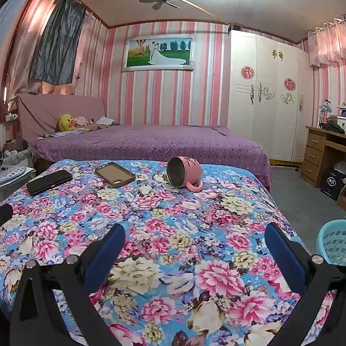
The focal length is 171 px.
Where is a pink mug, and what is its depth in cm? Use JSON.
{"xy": [183, 172], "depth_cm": 43.2}
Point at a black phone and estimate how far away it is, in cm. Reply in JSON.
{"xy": [48, 182], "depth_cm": 35.9}
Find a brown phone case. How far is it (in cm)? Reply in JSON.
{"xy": [114, 173], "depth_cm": 47.2}
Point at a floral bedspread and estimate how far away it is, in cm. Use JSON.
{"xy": [165, 227], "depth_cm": 27.6}
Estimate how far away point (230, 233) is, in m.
0.27
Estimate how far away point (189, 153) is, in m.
1.10
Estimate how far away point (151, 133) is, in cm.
145.4
